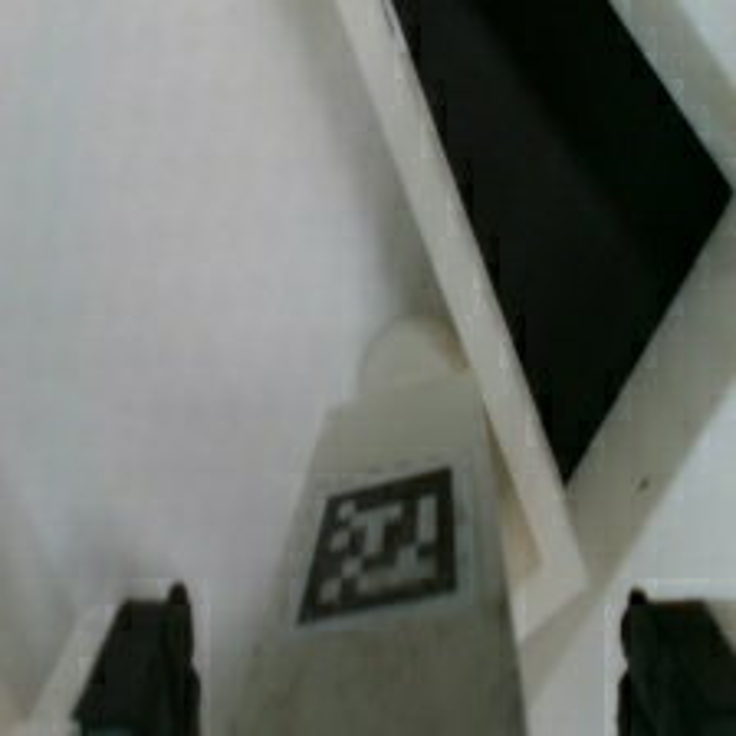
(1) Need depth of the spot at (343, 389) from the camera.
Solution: 13.2cm
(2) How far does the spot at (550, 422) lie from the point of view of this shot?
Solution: 12.7cm
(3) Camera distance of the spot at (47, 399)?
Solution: 14.3cm
